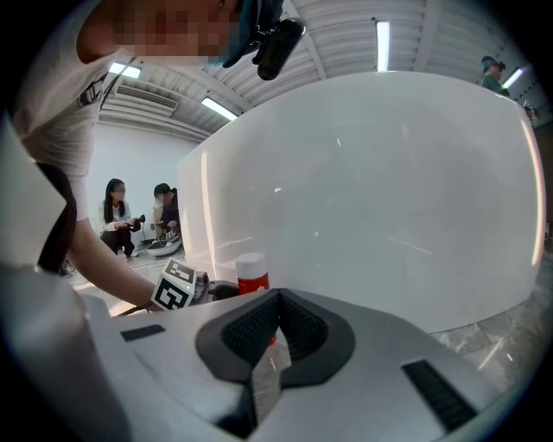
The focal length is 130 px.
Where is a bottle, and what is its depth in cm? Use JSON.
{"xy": [252, 272], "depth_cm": 22.2}
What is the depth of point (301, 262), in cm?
31.9
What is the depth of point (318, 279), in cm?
30.4
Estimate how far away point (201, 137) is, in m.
2.72
